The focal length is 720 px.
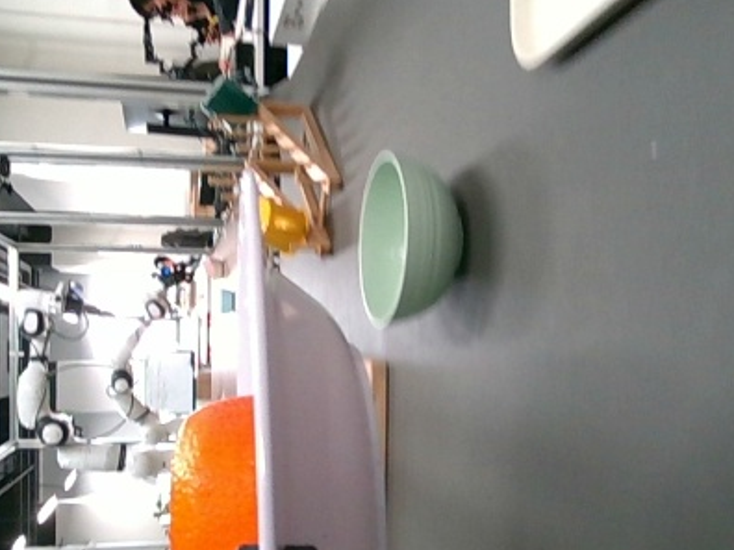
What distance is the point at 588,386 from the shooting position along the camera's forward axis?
0.383 metres

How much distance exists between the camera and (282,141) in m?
1.086

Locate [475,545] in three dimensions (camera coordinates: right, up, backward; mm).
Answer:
(78, -195, -506)

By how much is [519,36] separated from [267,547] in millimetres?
382

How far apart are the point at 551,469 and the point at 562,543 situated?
42 millimetres

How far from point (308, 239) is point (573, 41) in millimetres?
652

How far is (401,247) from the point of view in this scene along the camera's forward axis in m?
0.603

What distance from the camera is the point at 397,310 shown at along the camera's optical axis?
0.530 m

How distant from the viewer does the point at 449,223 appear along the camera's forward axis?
0.527 meters

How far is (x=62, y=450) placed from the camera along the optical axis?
2428 mm

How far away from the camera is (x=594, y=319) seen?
1.252 feet

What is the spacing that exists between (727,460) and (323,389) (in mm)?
195

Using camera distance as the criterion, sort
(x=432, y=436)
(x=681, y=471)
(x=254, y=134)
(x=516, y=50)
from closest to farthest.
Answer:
(x=681, y=471), (x=516, y=50), (x=432, y=436), (x=254, y=134)

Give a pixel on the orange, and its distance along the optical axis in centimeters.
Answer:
(214, 500), 18.8 centimeters

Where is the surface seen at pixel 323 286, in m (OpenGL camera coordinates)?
(-0.064, -0.018, -1.037)

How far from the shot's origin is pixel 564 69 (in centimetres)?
42.2

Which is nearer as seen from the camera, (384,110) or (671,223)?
(671,223)

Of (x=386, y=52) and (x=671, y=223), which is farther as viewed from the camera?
(x=386, y=52)

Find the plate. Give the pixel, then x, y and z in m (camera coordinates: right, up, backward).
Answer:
(325,434), at (-0.010, -0.038, -0.166)
